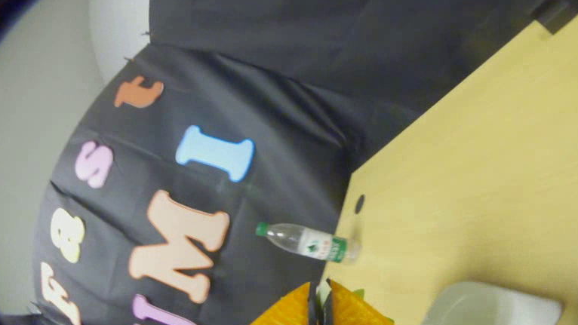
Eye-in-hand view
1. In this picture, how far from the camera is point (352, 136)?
approx. 99.0 centimeters
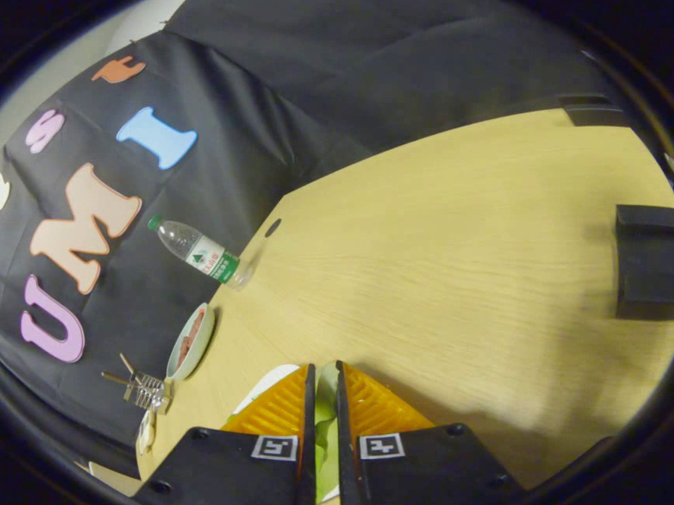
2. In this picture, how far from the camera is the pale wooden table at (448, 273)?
approx. 15.2 centimeters
